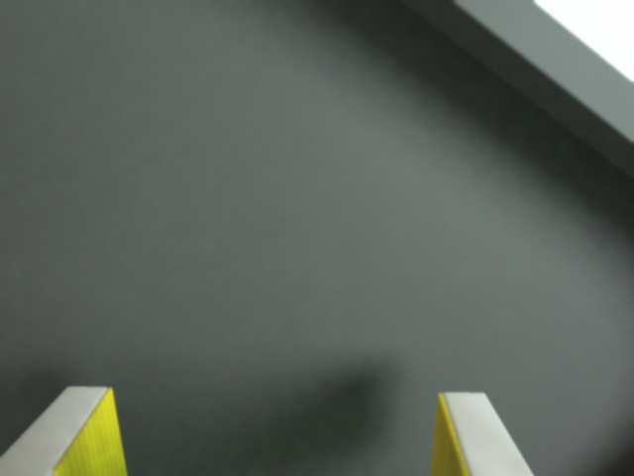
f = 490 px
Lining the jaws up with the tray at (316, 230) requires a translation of 8mm right and 38mm up.
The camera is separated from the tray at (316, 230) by 103mm.
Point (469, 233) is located 57mm from the end effector's fingertips.
